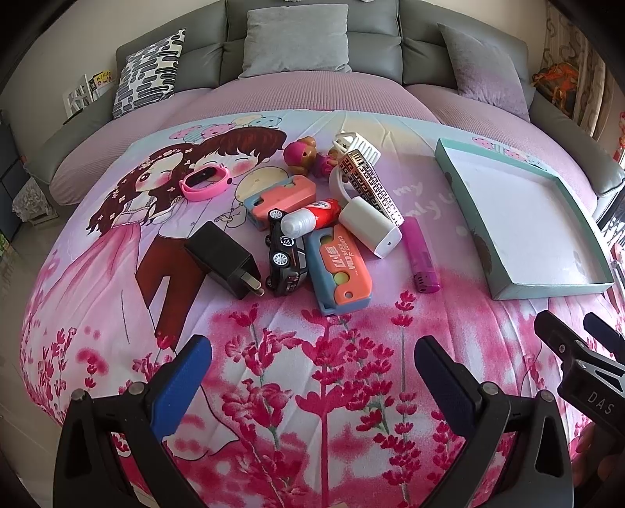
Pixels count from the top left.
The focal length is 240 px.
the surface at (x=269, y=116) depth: 374mm
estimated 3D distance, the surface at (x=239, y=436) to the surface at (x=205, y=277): 130mm
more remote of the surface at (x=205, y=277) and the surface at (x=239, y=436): the surface at (x=205, y=277)
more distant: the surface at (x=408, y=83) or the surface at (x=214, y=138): the surface at (x=408, y=83)
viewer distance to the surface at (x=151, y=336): 159mm
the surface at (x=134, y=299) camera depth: 177mm
